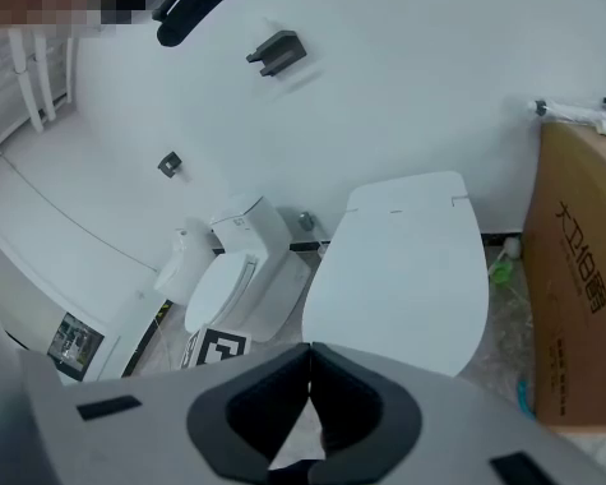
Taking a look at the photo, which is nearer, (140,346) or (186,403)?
(186,403)

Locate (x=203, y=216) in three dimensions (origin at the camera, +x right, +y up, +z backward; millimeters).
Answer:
(-935, 250, -1709)

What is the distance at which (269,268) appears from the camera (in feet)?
3.128

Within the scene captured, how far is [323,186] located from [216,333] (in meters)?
0.857

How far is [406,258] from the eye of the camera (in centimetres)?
44.0

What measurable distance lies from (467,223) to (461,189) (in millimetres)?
144

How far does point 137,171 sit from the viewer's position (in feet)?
5.197

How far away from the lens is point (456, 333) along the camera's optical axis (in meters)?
0.277

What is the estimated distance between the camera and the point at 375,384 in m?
0.060

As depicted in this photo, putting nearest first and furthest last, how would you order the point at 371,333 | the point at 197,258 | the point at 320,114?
the point at 371,333, the point at 320,114, the point at 197,258

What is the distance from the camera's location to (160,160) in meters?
1.310

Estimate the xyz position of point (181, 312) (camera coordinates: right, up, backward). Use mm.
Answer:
(-1325, -743, -1843)

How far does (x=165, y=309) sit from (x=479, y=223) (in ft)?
9.763

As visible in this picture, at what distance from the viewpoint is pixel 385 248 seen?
492 mm

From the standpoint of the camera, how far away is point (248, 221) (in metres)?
0.886

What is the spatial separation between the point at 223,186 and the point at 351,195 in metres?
0.926

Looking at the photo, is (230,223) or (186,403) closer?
(186,403)
